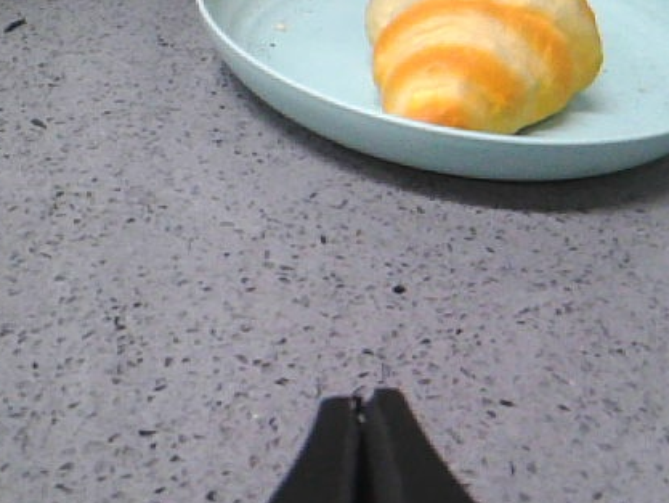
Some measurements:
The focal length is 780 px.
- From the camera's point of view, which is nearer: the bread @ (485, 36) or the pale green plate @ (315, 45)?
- The bread sits closer.
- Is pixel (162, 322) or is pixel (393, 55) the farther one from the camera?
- Looks like pixel (393, 55).
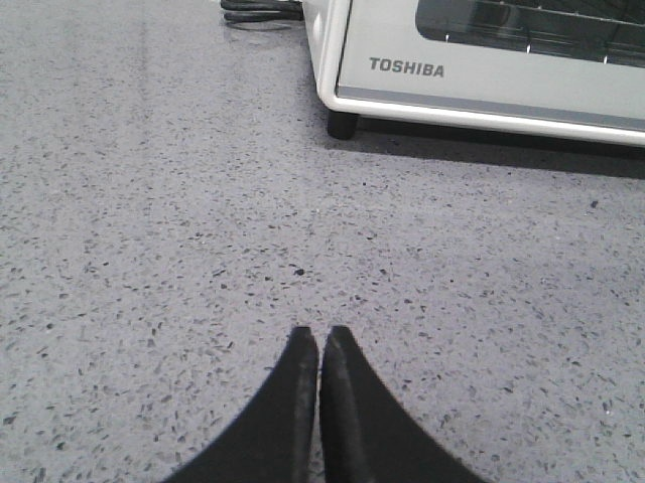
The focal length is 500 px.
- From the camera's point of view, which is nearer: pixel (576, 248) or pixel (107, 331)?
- Pixel (107, 331) sits closer.
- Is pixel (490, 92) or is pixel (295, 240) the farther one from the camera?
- Looks like pixel (490, 92).
